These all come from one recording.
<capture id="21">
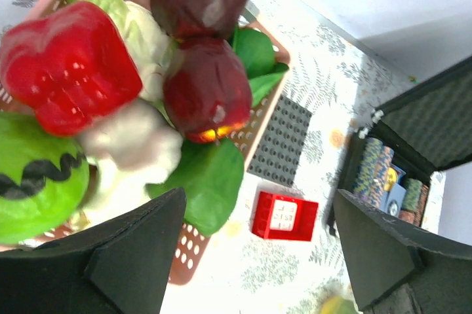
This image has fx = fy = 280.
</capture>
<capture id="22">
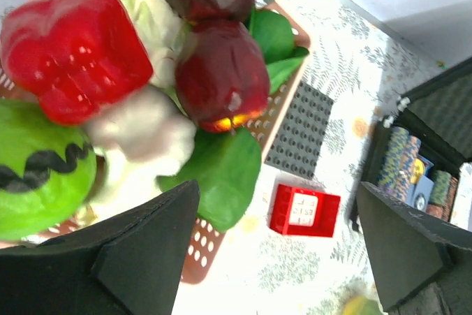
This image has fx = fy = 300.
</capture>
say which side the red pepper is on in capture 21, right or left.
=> Left
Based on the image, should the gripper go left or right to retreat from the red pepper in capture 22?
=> Right
